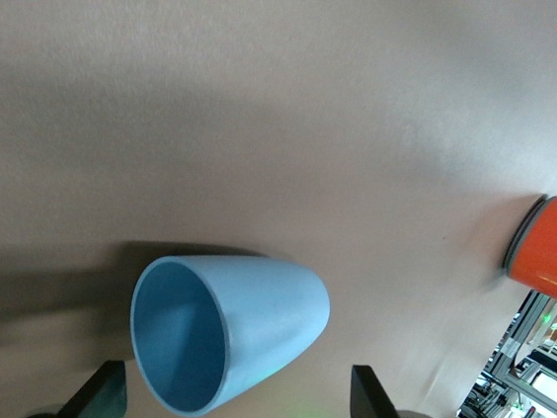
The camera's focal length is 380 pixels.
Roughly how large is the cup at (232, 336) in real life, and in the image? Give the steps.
Physical span ≈ 11.2 cm
Opposite edges: (131, 336), (318, 336)
Apparent span = 318 - 131 = 187 px
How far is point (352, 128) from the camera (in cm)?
26.6
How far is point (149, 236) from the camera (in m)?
0.20
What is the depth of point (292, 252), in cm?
28.4
